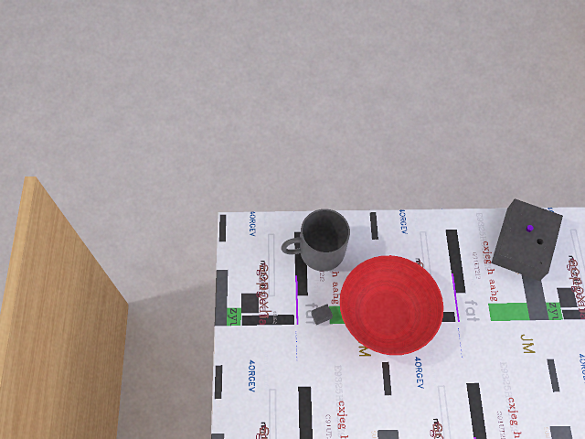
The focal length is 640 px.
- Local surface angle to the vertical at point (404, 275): 39 deg
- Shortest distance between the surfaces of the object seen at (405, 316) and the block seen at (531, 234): 14 centimeters
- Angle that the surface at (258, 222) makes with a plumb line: 90 deg
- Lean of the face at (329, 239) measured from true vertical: 90 deg
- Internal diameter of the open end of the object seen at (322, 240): 8 centimeters
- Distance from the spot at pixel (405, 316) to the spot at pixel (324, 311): 15 centimeters
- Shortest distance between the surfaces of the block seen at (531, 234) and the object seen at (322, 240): 28 centimeters
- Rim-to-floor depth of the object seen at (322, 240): 9 centimeters
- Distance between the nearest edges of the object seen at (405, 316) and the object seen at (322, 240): 3 centimeters
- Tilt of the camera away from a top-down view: 25 deg
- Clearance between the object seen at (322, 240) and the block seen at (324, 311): 7 centimeters
